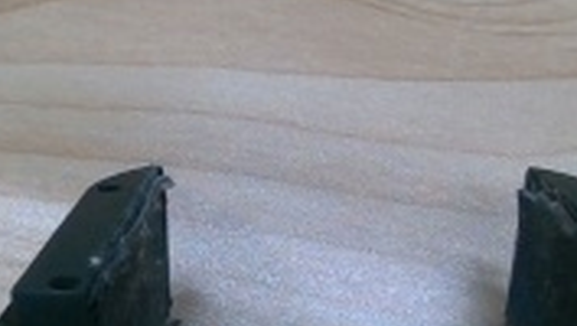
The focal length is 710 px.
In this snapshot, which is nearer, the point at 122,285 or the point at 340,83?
the point at 122,285

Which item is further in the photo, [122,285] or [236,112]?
[236,112]

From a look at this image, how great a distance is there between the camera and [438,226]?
11.4 centimetres

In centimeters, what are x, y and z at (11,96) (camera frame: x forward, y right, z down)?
(12.7, -5.0, -1.2)

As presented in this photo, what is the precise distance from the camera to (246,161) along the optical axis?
0.394 feet

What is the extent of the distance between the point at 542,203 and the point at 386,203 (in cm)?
3.4

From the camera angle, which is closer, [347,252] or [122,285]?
[122,285]

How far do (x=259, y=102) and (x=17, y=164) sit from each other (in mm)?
43

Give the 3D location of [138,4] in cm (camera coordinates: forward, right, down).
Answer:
(13.9, -2.9, -3.1)

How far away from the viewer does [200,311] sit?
0.348ft

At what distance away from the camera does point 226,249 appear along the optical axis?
0.366ft

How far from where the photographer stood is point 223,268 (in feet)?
0.36

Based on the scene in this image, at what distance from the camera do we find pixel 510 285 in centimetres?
10.3

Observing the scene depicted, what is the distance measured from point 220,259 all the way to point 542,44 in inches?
2.91

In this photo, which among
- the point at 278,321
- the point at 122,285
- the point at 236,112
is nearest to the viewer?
the point at 122,285

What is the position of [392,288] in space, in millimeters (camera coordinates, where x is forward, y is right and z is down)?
(108, 16, 19)

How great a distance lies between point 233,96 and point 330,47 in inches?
0.84

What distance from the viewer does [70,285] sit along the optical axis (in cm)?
5.8

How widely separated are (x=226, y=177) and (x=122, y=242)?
5.4 centimetres

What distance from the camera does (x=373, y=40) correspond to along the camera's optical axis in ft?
0.44

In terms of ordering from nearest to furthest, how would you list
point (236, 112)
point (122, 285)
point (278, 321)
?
1. point (122, 285)
2. point (278, 321)
3. point (236, 112)

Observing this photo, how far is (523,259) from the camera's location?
92 mm

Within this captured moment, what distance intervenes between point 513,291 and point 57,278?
6.9 cm
